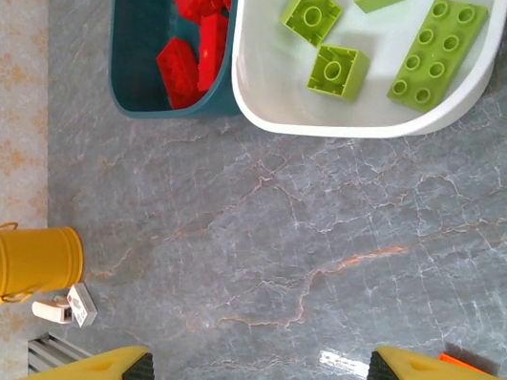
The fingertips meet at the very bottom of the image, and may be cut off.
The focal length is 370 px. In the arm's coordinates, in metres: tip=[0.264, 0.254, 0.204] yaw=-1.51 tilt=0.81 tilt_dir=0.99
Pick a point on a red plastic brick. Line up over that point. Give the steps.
Red plastic brick: pixel (213, 30)
Where the gripper would land: (449, 277)
Error right in the picture: about -0.173 m
Error up in the picture: about 0.198 m
Picture right, in the arm's axes = (cos(yaw), sin(yaw)) = (cos(-1.51), sin(-1.51)) = (0.061, -0.998)
Picture up, in the arm's axes = (-sin(yaw), cos(yaw)) = (0.998, 0.061)
Move = error right * picture right + error up * picture up = -0.173 * (0.061, -0.998) + 0.198 * (0.998, 0.061) = (0.187, 0.185) m
Goal = tip + move = (0.264, 0.254) + (0.187, 0.185) = (0.451, 0.439) m
Distance to move = sqrt(0.187^2 + 0.185^2) = 0.263 m
Lined up to begin with (within 0.02 m)? 0.263 >= 0.02, so no
